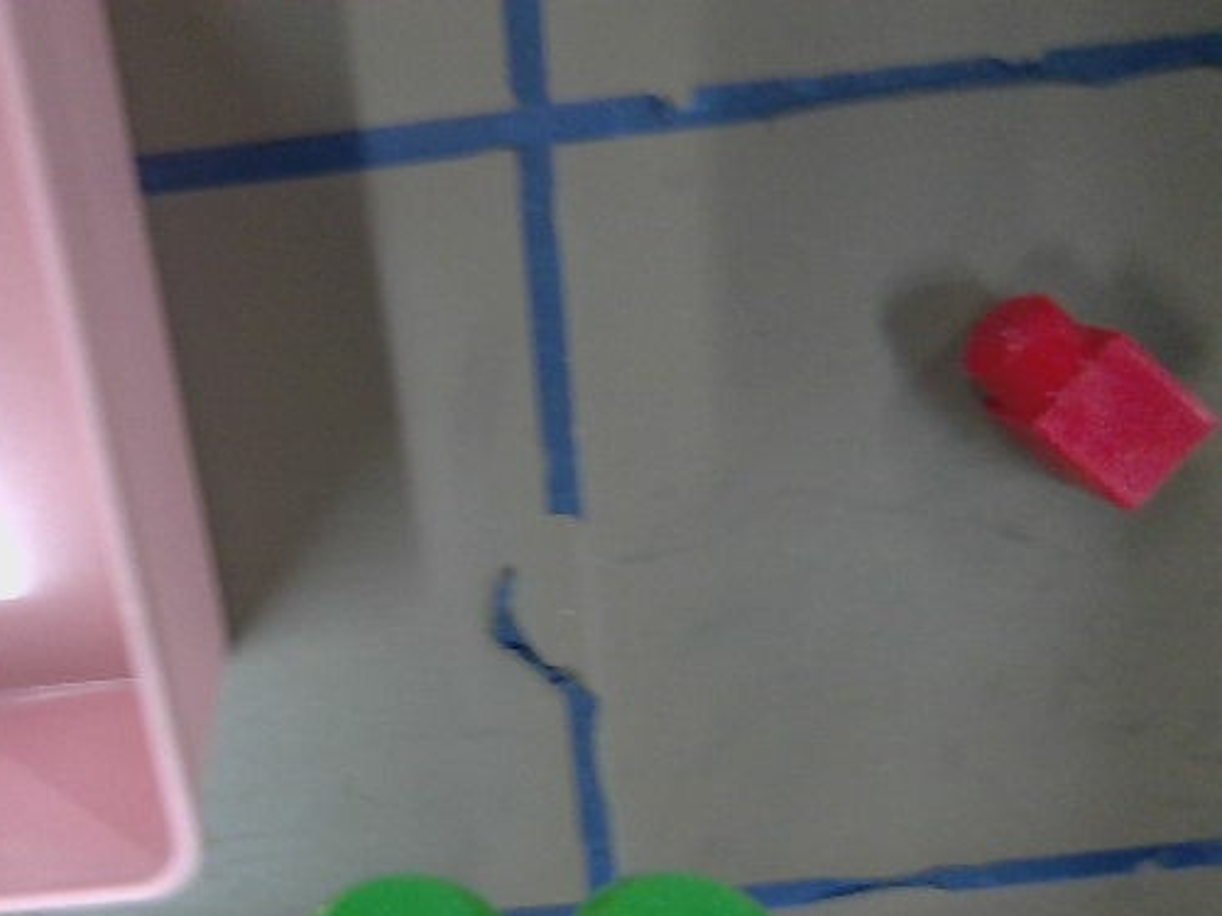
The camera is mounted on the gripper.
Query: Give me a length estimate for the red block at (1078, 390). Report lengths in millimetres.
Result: about 62 mm
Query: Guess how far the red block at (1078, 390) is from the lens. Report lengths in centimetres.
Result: about 28.3 cm
